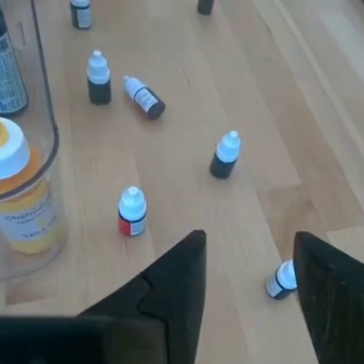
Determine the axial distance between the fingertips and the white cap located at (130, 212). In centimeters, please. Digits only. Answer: 11.2
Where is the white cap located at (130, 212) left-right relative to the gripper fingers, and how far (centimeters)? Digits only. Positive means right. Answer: -6.8
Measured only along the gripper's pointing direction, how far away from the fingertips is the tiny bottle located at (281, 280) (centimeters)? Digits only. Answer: 10.3
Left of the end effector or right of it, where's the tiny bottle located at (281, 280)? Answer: right
